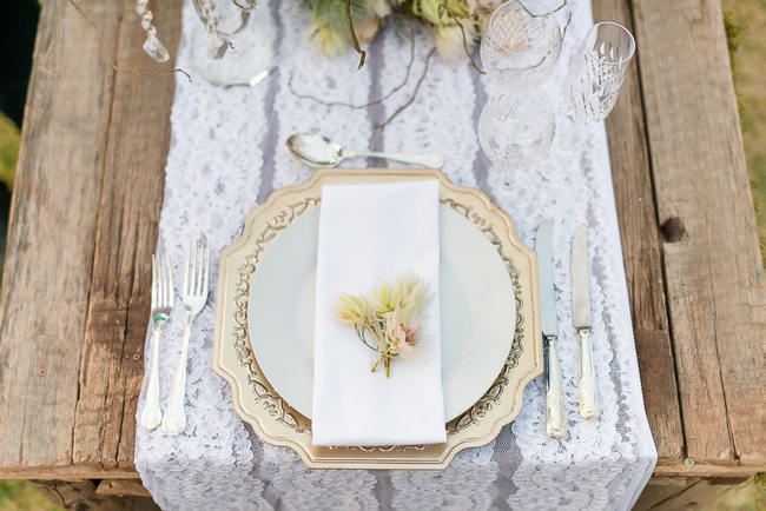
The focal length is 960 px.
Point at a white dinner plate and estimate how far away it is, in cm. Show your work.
Pixel: (460, 311)
Edge pixels: (248, 311), (514, 313)
Apparent span = √((514 − 248)² + (313 − 311)²) = 266 px
True span ≈ 26.2 cm
Depth = focal length × true span ÷ apparent span = 960 × 26.2 ÷ 266 = 94.6 cm
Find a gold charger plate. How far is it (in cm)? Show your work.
Pixel: (297, 425)
Edge pixels: (217, 322), (540, 338)
Apparent span = √((540 − 217)² + (338 − 322)²) = 323 px
True span ≈ 31.4 cm
Depth = focal length × true span ÷ apparent span = 960 × 31.4 ÷ 323 = 93.3 cm
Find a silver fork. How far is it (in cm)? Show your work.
Pixel: (191, 309)
Edge pixels: (172, 436), (203, 236)
Apparent span = √((203 − 172)² + (436 − 236)²) = 202 px
True span ≈ 20.9 cm
Depth = focal length × true span ÷ apparent span = 960 × 20.9 ÷ 202 = 99.3 cm
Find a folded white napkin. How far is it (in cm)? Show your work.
Pixel: (358, 267)
Edge pixels: (375, 444), (377, 185)
Apparent span = √((377 − 375)² + (444 − 185)²) = 259 px
True span ≈ 25.2 cm
Depth = focal length × true span ÷ apparent span = 960 × 25.2 ÷ 259 = 93.4 cm
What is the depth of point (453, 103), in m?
1.096
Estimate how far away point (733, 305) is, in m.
1.005
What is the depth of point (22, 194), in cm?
107.1
